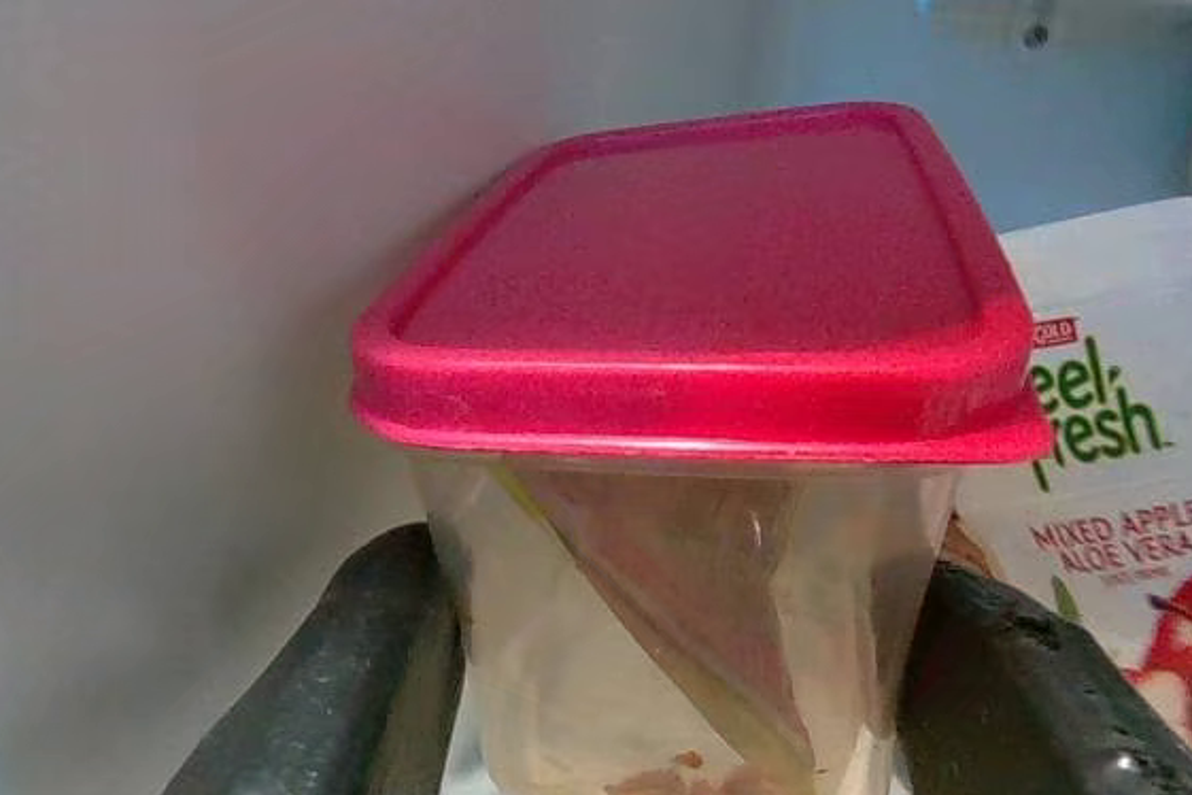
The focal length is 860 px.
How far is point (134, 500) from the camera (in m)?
0.078
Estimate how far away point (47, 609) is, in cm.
7.2
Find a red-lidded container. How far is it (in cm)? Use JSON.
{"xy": [689, 381], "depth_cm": 6.7}
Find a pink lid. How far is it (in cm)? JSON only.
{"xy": [785, 285], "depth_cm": 8.3}
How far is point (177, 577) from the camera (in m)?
0.084
